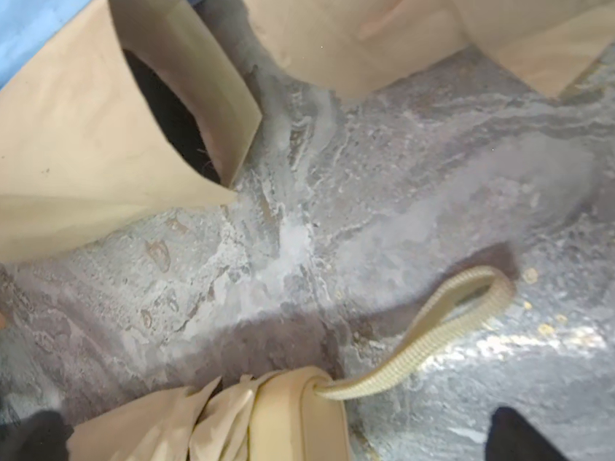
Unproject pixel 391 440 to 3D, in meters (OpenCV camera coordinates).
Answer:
(0.029, 0.068, 0.189)

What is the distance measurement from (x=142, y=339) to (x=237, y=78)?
0.452ft

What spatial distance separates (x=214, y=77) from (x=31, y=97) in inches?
2.50

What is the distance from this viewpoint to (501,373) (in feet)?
0.534

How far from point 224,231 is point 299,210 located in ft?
0.122

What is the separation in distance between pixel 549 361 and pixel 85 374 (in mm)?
230

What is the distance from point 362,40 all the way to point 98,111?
0.277 feet

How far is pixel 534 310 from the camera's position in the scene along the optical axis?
0.153 m

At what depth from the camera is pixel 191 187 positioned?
15.4cm

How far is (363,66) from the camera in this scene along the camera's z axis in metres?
0.120

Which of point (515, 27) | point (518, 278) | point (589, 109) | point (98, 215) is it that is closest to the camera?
point (515, 27)

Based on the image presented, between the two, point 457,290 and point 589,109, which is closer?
point 589,109

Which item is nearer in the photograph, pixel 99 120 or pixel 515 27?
pixel 515 27

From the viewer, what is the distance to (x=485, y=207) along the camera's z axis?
15.0cm

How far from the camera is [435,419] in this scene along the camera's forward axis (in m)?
0.178

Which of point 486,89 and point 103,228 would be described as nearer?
point 486,89

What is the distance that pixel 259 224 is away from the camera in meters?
0.191

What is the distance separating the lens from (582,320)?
147mm

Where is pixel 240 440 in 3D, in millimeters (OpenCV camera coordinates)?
(-23, 62, 168)

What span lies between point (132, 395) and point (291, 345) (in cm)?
10.9

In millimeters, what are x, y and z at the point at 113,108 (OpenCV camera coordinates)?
(-59, -35, 140)

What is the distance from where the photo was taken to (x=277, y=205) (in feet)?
0.605

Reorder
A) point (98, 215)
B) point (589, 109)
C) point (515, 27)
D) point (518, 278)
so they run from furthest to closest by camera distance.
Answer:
point (98, 215), point (518, 278), point (589, 109), point (515, 27)
